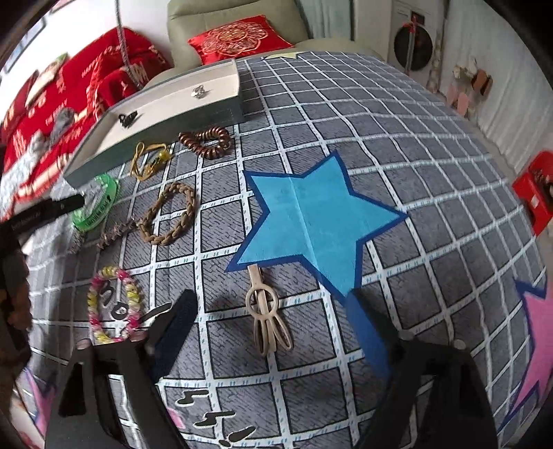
Query: What's the camera's distance to the box at (156, 135)?
Result: 7.9 in.
Query: What's the camera's distance to the point at (303, 146)?
Result: 7.2 in.
Query: What's the camera's distance to the beige hair clip at (266, 314)?
Result: 4.7 in.
Query: What's the camera's distance to the point at (203, 308)?
Result: 5.0 in.
Query: What's the camera's distance to the point at (267, 114)?
Result: 8.6 in.
Query: What's the camera's distance to the point at (123, 266)?
Result: 5.8 in.
